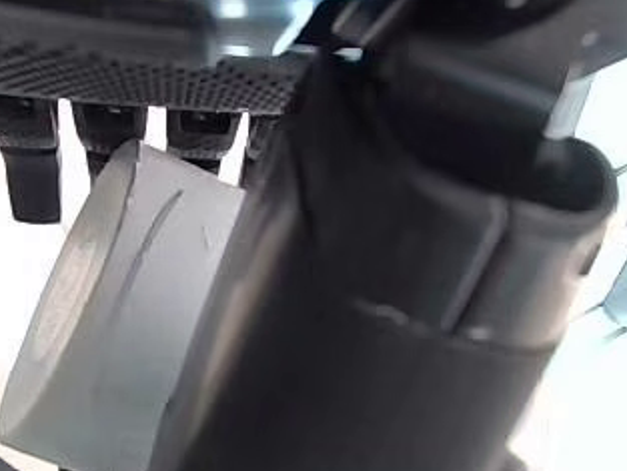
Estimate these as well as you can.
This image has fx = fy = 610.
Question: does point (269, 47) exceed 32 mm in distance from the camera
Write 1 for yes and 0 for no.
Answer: 1

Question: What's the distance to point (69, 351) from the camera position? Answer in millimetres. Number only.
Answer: 97

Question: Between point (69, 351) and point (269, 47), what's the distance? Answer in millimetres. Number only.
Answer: 64

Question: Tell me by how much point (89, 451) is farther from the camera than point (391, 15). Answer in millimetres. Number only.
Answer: 45

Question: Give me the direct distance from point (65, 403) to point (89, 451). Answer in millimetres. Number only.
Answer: 10

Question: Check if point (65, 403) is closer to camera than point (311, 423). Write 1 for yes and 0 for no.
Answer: 0

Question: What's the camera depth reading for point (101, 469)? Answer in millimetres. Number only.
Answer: 104

